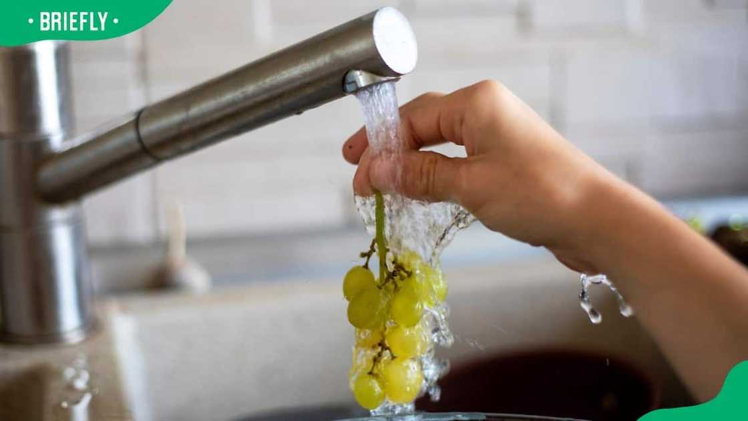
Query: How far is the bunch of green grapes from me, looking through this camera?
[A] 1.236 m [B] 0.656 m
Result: B
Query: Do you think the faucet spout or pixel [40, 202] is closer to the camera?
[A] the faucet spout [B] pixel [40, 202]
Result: A
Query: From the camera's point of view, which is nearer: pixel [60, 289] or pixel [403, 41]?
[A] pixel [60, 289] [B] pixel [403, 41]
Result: B
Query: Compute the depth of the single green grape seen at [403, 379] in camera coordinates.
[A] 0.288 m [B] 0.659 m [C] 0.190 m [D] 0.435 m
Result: B
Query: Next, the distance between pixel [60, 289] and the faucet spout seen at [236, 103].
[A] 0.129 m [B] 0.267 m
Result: B
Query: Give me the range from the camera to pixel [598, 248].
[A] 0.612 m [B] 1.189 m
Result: A
